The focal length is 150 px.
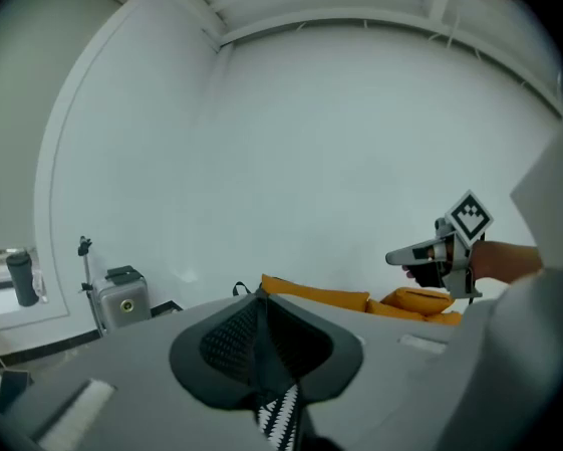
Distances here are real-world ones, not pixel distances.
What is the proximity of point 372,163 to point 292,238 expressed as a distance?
63.4cm

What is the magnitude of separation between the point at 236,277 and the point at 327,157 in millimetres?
1010

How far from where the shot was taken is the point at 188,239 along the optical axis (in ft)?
3.883

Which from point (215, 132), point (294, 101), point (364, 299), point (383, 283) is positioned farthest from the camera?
point (215, 132)

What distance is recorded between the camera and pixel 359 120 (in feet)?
2.462

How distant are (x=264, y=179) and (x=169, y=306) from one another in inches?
57.80

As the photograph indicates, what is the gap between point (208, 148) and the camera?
108.4cm

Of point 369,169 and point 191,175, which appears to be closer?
point 369,169

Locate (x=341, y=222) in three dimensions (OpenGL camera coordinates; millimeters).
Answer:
(335, 16, -821)

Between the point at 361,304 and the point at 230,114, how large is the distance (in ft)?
5.072

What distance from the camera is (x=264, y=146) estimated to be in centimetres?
93.8

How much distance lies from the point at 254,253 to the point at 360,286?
2.248 feet

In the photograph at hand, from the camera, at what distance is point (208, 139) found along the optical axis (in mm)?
1082

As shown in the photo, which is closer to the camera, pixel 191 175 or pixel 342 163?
pixel 342 163

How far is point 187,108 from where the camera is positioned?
96.2 cm

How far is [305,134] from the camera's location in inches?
33.65

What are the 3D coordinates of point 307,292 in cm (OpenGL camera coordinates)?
(14.0, -35.3, -75.8)

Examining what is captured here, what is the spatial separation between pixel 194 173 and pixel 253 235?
778mm

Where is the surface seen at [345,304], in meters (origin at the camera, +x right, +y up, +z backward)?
(0.310, -0.376, -0.656)

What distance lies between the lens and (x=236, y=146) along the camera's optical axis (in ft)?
3.291

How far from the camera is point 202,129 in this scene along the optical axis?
1.101m

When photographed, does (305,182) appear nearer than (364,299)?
No

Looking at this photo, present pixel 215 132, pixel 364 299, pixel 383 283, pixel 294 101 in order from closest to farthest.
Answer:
1. pixel 364 299
2. pixel 383 283
3. pixel 294 101
4. pixel 215 132
